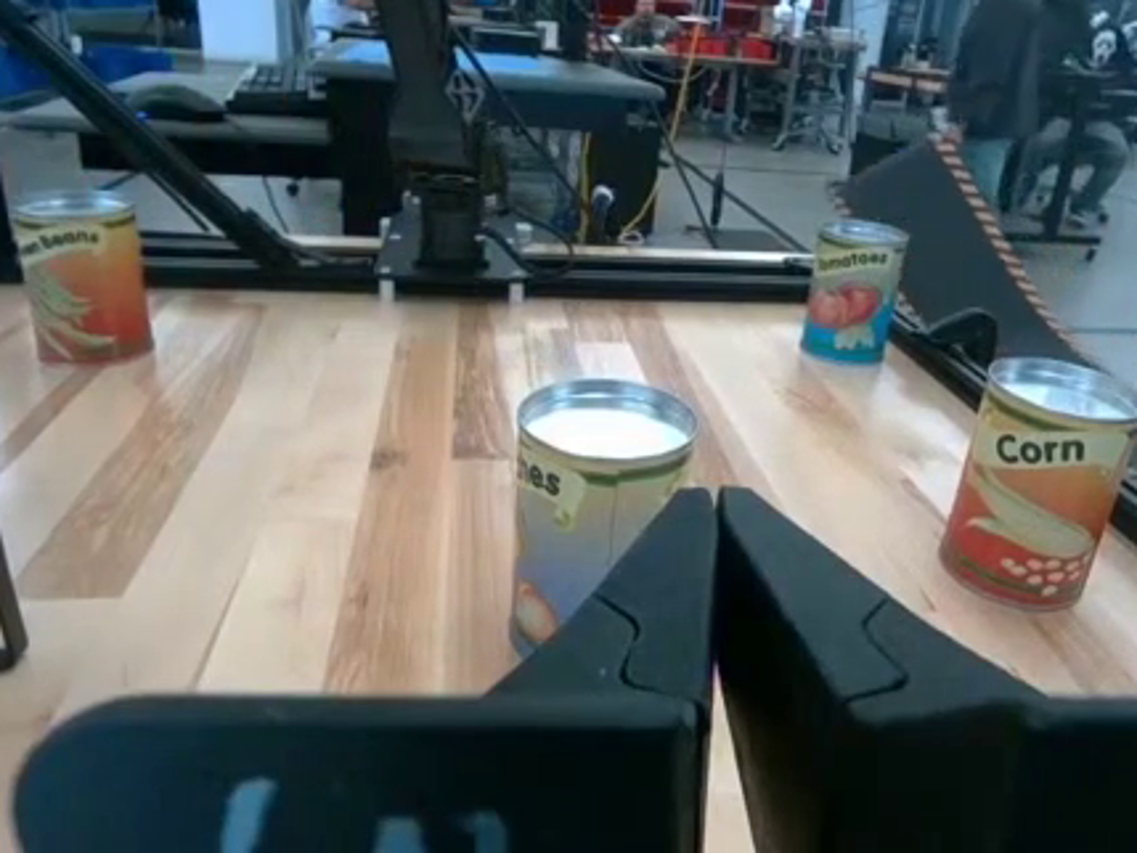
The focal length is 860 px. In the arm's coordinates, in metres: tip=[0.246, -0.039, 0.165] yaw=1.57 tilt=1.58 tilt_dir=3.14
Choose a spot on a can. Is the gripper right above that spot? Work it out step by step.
Can: pixel (600, 507)
Spot straight below the gripper: below the picture
Offset right in the picture ≈ -0.015 m
Offset up in the picture ≈ 0.169 m
Picture right, in the arm's axes = (cos(yaw), sin(yaw)) = (cos(1.57), sin(1.57)) = (0.001, 1.000)
Picture up, in the arm's axes = (-sin(yaw), cos(yaw)) = (-1.000, 0.001)
Move = offset right × picture right + offset up × picture up = -0.015 × (0.001, 1.000) + 0.169 × (-1.000, 0.001) = (-0.169, -0.015) m
Goal = tip + move = (0.246, -0.039) + (-0.169, -0.015) = (0.077, -0.054) m
Length of the move = √((-0.169)² + (-0.015)²) = 0.170 m
Lined up (within 0.02 m)? 0.170 ≥ 0.02, so no
